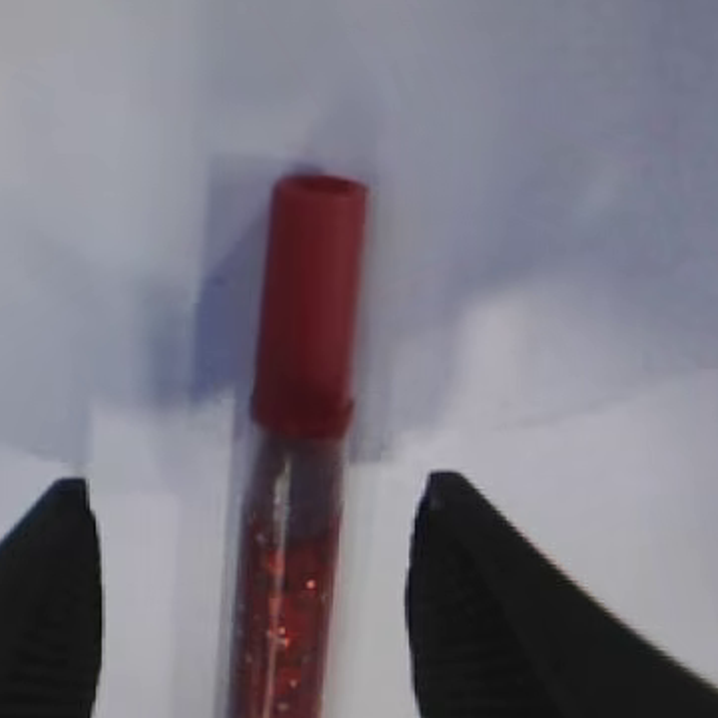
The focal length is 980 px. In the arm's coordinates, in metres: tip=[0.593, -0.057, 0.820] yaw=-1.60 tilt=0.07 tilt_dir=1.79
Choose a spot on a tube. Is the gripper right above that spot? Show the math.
Tube: at (286, 633)
Spot straight below the gripper: (253, 437)
Offset right in the image ≈ 0.005 m
Offset up in the image ≈ -0.028 m
Image right, in the arm's axes = (cos(yaw), sin(yaw)) = (cos(-1.60), sin(-1.60)) = (-0.029, -1.000)
Image up, in the arm's axes = (-sin(yaw), cos(yaw)) = (1.000, -0.029)
Move = offset right · image right + offset up · image up = 0.005 · (-0.029, -1.000) + (-0.028) · (1.000, -0.029) = (-0.028, -0.004) m
New position = tip + move = (0.593, -0.057) + (-0.028, -0.004) = (0.565, -0.061) m
Distance to move = √((-0.028)² + (-0.004)²) = 0.028 m
Lined up (within 0.02 m)? 0.028 ≥ 0.02, so no
